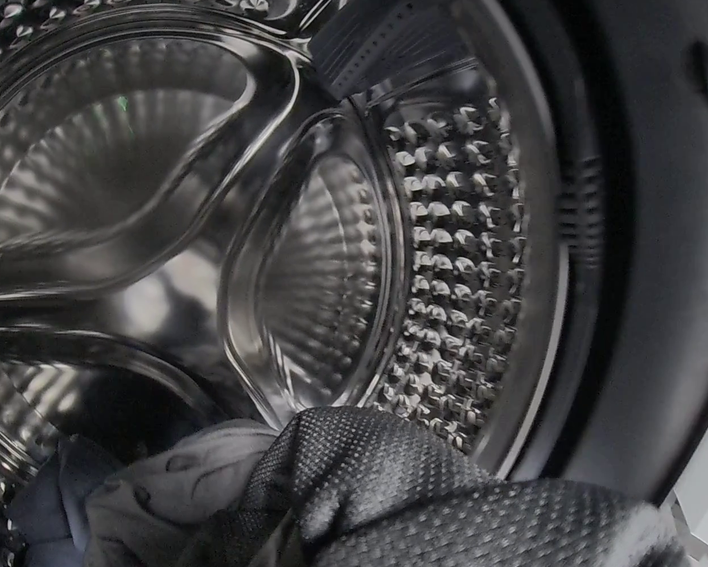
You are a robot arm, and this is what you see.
<question>Please compute the straight-line distance between the spot at pixel 280,346 and the steel drum seen at 132,165.
Options: 6.4 centimeters | 11.5 centimeters | 20.8 centimeters | 37.5 centimeters</question>
<answer>20.8 centimeters</answer>
<question>Let me know whether the steel drum seen at 132,165 is farther from the camera than 10 centimeters.
Options: No | Yes</question>
<answer>Yes</answer>
<question>Tell me how far into the scene the spot at pixel 152,172 sits, measured from the camera.
Options: 4.1 centimeters | 19.3 centimeters | 11.5 centimeters | 6.9 centimeters</question>
<answer>19.3 centimeters</answer>
<question>The spot at pixel 182,193 to the spot at pixel 387,241, how far?
Options: 24.4 centimeters | 46.3 centimeters | 88.0 centimeters</question>
<answer>24.4 centimeters</answer>
<question>The spot at pixel 182,193 nearer to the lens than the spot at pixel 280,346?
Options: Yes | No</question>
<answer>Yes</answer>
